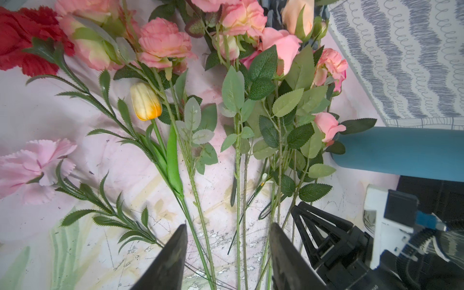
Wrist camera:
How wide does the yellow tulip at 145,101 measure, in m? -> 0.030 meters.
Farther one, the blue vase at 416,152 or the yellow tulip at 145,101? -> The blue vase.
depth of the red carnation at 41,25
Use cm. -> 14.0 centimeters.
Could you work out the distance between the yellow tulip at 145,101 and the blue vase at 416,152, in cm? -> 43.3 centimeters.
